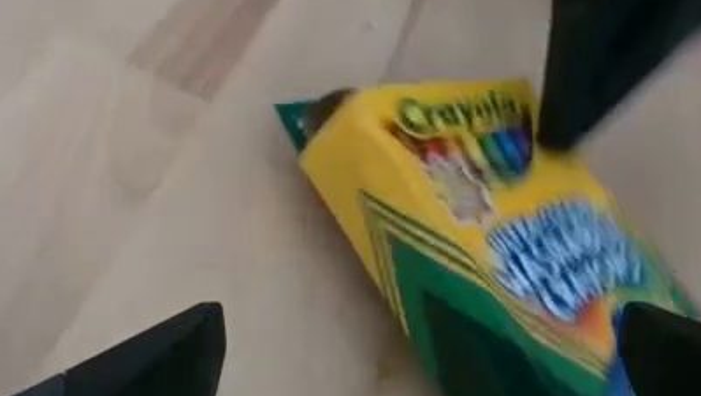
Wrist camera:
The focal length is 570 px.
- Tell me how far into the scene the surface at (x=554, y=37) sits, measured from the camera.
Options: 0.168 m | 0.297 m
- 0.168 m
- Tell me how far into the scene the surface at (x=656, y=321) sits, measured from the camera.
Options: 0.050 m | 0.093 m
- 0.093 m
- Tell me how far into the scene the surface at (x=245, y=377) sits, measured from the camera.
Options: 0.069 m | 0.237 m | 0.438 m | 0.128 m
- 0.128 m
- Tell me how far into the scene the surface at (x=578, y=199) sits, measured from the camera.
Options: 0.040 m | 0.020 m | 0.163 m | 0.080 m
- 0.163 m
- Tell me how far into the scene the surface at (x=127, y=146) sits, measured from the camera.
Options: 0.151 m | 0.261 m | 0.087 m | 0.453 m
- 0.151 m
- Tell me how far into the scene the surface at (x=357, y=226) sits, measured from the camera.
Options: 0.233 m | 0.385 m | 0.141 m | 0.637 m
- 0.141 m
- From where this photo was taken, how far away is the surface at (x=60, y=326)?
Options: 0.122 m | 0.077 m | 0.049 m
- 0.122 m
